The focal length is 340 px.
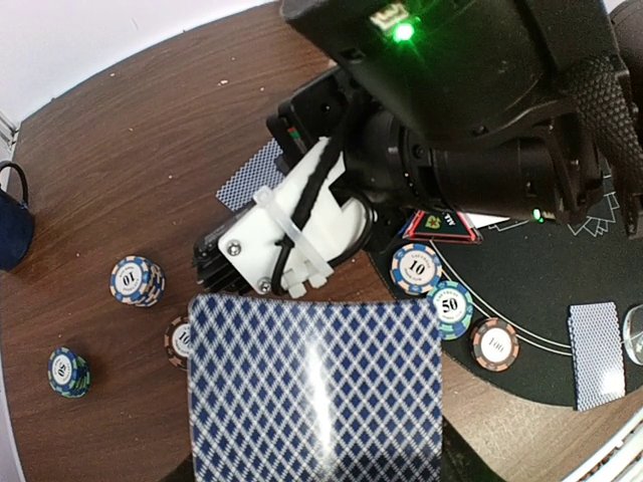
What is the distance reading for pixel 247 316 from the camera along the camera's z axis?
0.227 feet

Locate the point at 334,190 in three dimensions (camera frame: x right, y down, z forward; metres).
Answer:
(0.002, -0.029, 0.160)

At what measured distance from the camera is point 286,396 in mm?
67

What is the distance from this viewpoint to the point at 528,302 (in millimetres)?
252

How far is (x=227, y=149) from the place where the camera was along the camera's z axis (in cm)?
32.2

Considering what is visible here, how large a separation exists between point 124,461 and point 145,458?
0.079ft

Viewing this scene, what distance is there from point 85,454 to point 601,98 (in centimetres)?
39.7

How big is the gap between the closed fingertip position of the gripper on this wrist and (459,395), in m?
0.178

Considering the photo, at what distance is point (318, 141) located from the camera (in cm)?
15.5

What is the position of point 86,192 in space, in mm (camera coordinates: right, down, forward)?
(-278, -67, 314)

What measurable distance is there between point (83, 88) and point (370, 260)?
1.665 feet

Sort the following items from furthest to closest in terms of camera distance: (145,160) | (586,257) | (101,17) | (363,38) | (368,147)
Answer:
(101,17) > (145,160) > (586,257) > (368,147) > (363,38)

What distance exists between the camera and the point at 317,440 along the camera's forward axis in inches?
2.56

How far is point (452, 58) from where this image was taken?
0.061 metres

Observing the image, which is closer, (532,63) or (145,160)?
(532,63)

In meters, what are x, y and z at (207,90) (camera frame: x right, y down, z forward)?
(-0.148, -0.193, 0.359)

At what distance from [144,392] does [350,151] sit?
0.813 feet

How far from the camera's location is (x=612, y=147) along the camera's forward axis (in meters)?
0.066

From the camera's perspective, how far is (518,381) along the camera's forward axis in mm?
229

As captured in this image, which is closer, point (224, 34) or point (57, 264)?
point (57, 264)

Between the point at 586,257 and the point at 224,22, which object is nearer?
the point at 586,257

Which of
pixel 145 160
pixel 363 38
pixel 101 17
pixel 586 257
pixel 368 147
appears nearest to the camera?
pixel 363 38

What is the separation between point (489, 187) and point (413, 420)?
0.083 metres

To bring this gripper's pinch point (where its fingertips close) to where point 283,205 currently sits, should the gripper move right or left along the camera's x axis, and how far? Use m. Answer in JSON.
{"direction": "left", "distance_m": 0.021}

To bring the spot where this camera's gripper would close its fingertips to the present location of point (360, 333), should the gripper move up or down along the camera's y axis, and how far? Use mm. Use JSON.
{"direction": "up", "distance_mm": 35}

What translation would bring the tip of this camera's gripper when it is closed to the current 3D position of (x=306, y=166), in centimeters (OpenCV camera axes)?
(-1.2, -9.1, 5.5)

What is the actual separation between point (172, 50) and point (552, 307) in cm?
56.9
